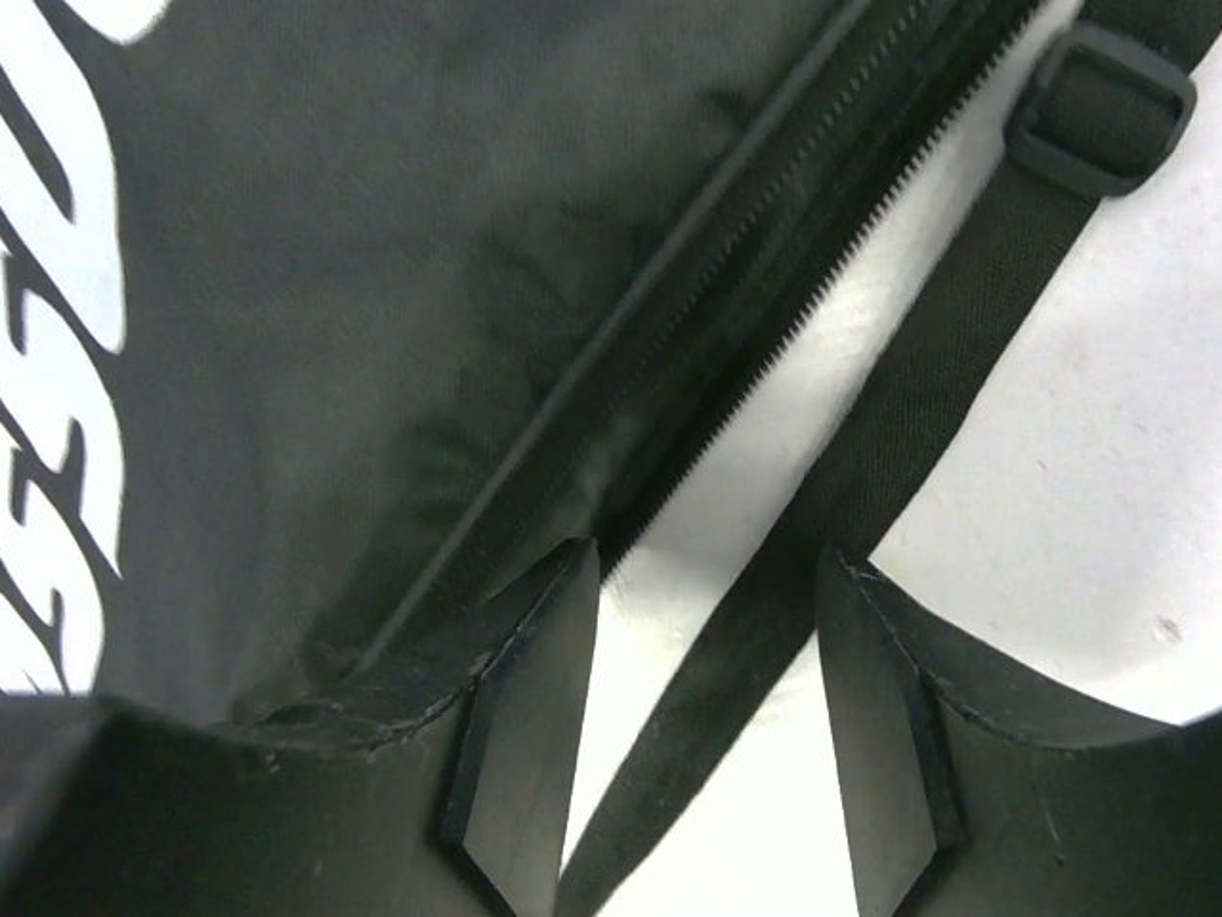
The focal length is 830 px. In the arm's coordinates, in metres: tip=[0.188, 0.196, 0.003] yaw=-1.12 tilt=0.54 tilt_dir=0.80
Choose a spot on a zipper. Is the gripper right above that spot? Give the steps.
Zipper: pixel (718, 314)
Going straight down, the gripper lands at: (709, 548)
Error right in the image ≈ 0.003 m
Error up in the image ≈ 0.045 m
Image right, in the arm's axes = (cos(yaw), sin(yaw)) = (cos(-1.12), sin(-1.12)) = (0.436, -0.900)
Image up, in the arm's axes = (-sin(yaw), cos(yaw)) = (0.900, 0.436)
Move = error right * image right + error up * image up = 0.003 * (0.436, -0.900) + 0.045 * (0.900, 0.436) = (0.042, 0.017) m
Target = tip + move = (0.188, 0.196) + (0.042, 0.017) = (0.230, 0.213) m
Distance to move = sqrt(0.042^2 + 0.017^2) = 0.045 m
Lined up (within 0.02 m)? 0.045 >= 0.02, so no
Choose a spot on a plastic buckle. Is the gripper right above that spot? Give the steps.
Plastic buckle: pixel (1089, 46)
Going straight down, the gripper lands at: (709, 548)
Error right in the image ≈ 0.053 m
Error up in the image ≈ 0.083 m
Image right, in the arm's axes = (cos(yaw), sin(yaw)) = (cos(-1.12), sin(-1.12)) = (0.436, -0.900)
Image up, in the arm's axes = (-sin(yaw), cos(yaw)) = (0.900, 0.436)
Move = error right * image right + error up * image up = 0.053 * (0.436, -0.900) + 0.083 * (0.900, 0.436) = (0.098, -0.012) m
Target = tip + move = (0.188, 0.196) + (0.098, -0.012) = (0.286, 0.184) m
Distance to move = sqrt(0.098^2 + (-0.012)^2) = 0.099 m
Lined up (within 0.02 m)? 0.099 >= 0.02, so no
